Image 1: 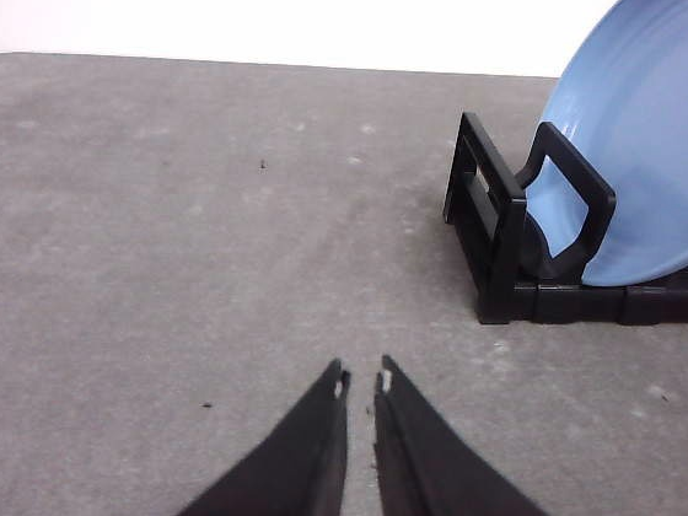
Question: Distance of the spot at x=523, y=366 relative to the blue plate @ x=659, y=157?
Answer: ~14.8 cm

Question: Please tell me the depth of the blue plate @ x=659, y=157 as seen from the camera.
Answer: ~31.6 cm

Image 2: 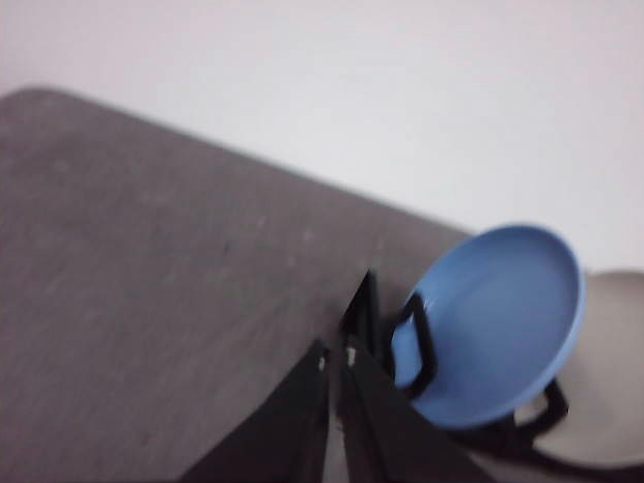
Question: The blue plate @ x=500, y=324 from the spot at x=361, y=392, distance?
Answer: ~35.2 cm

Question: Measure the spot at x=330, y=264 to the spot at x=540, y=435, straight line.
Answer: ~29.4 cm

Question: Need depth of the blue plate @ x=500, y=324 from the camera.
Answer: ~41.2 cm

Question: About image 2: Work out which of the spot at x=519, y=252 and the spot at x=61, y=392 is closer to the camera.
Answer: The spot at x=61, y=392

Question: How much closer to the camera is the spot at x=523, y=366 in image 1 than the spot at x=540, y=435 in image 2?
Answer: 13.2 cm

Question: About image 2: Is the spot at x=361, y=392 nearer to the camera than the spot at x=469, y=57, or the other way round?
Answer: The spot at x=361, y=392

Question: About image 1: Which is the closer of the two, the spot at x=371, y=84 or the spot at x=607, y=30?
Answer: The spot at x=607, y=30

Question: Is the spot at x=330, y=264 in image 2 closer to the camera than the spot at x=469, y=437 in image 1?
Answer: No

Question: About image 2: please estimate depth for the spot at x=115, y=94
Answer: ~74.2 cm

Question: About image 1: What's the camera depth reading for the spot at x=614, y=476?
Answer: ~23.6 cm

